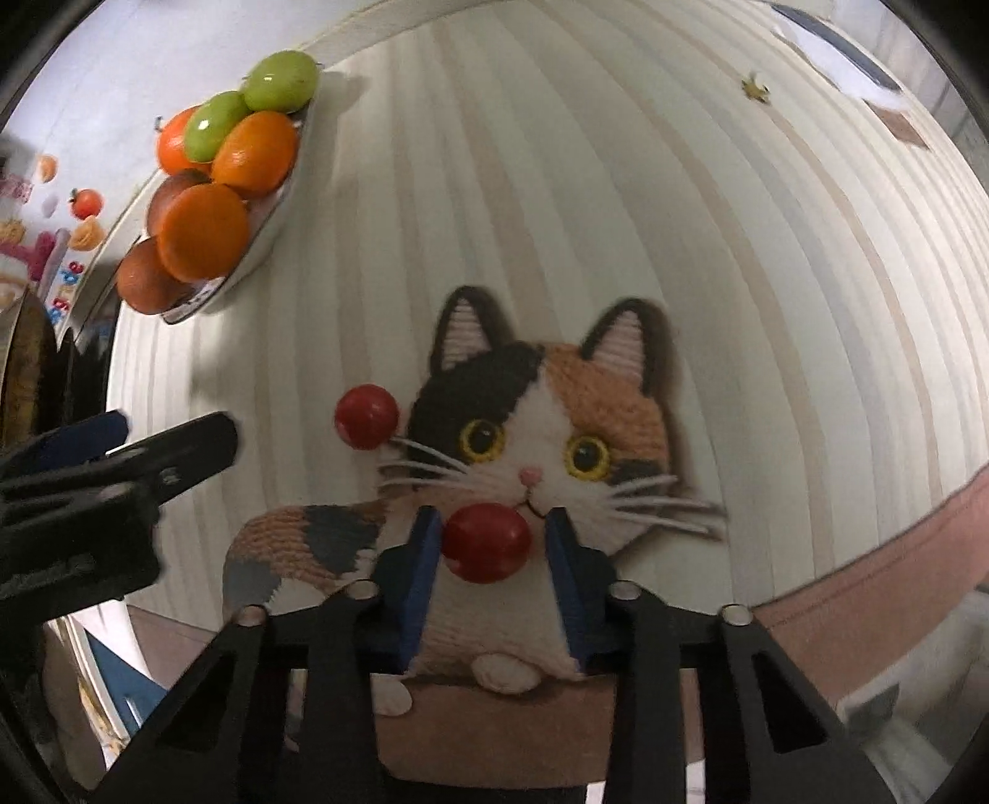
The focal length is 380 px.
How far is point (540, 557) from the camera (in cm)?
12.8
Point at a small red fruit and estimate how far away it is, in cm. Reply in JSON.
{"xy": [365, 417], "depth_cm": 13.2}
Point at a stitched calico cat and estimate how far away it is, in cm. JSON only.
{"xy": [533, 428], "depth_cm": 13.5}
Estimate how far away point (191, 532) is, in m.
0.18
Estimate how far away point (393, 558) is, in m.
0.09
